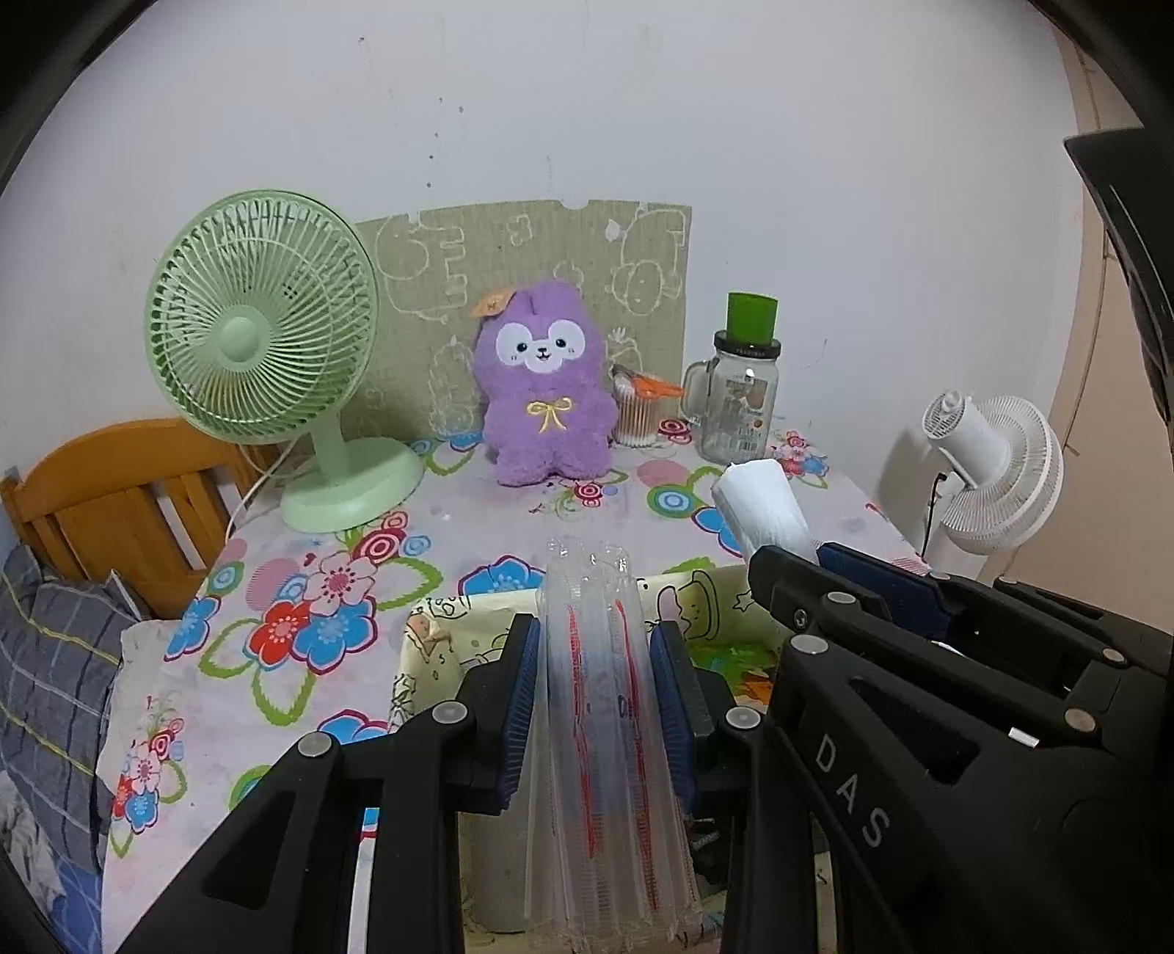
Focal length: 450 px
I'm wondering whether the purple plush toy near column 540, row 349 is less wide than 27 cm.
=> yes
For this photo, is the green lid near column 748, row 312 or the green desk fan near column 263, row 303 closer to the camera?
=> green desk fan
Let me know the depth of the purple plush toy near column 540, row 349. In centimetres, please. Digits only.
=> 42.6
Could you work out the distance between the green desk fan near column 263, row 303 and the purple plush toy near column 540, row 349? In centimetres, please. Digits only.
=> 26.7
